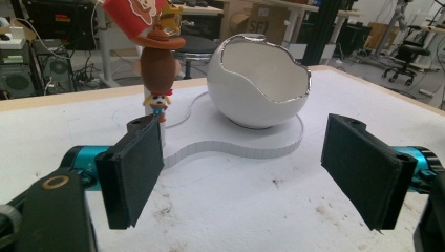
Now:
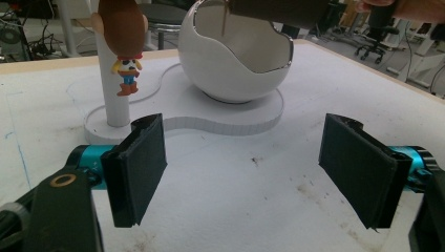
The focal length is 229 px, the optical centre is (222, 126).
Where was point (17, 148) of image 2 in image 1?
hidden
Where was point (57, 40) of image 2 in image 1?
[96, 68]
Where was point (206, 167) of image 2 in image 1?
[230, 186]
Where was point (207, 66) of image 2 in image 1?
[232, 96]
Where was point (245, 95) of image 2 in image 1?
[266, 121]
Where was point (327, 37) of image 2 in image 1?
[352, 60]
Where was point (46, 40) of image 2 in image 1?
[87, 69]
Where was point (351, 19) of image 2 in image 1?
[376, 41]
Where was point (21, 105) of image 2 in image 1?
[78, 129]
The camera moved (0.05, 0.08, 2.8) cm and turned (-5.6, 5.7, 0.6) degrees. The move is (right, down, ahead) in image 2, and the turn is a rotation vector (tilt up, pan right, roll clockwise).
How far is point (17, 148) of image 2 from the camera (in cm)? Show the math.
Match in image 1: hidden, so can't triangulate
Depth ~ 18.5 cm
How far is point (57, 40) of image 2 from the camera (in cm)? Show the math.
Match in image 1: (96, 68)
Lens distortion: small
Corrected for the turn = (96, 68) rotated by (5.6, -5.7, -0.6) degrees = (59, 40)
Disparity in x = 59 - 57 = 2 px, too small to triangulate
Depth ~ 170.6 cm
